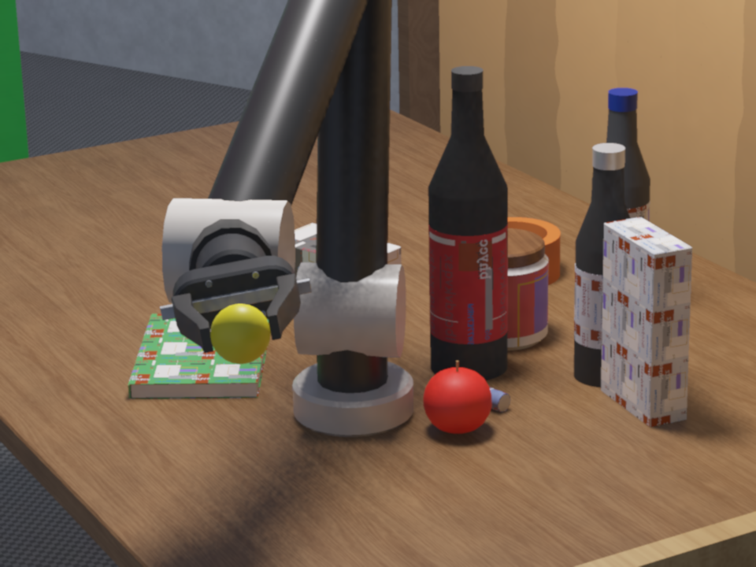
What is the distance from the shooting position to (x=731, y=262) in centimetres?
251.7

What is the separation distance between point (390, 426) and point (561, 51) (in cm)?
95.1

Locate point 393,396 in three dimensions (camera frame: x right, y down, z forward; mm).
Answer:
(14, 103, 1931)

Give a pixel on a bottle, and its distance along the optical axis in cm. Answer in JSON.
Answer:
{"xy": [468, 242], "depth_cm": 199.0}

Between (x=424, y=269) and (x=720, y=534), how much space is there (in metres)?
1.06

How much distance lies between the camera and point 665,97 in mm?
2569

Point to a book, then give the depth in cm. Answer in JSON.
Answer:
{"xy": [188, 368], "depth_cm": 204.5}

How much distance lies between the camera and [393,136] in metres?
2.81

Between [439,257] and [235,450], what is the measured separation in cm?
27.5

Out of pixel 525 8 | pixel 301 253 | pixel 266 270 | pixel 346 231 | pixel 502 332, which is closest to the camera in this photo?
pixel 266 270

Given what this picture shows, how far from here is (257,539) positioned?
1747mm

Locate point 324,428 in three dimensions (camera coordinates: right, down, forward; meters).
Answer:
(-0.049, 0.132, 1.930)

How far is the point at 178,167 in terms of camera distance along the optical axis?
2.70 metres

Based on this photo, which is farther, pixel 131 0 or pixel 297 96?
pixel 131 0

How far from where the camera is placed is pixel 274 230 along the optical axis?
1658 millimetres

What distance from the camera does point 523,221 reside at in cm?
233.2

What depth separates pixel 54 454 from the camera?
1908mm

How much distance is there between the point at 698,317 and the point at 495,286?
0.913ft
